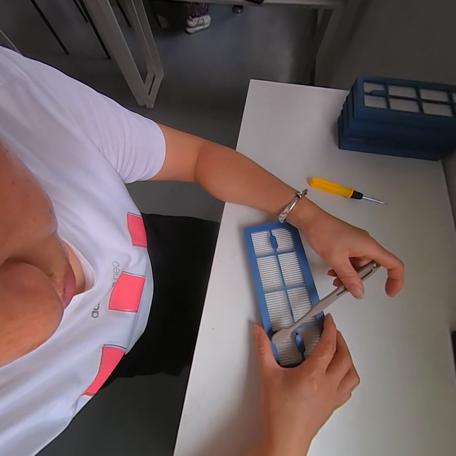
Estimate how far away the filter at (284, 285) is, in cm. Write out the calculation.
Opposite edges: (258, 224), (299, 364)
Real span ~ 22.0 cm
Apparent span = sqrt((299 - 258)**2 + (364 - 224)**2) = 146 px
Focal length ~ 190 px
Depth = focal length * real span / apparent span = 190 * 22.0 / 146 = 28.6 cm
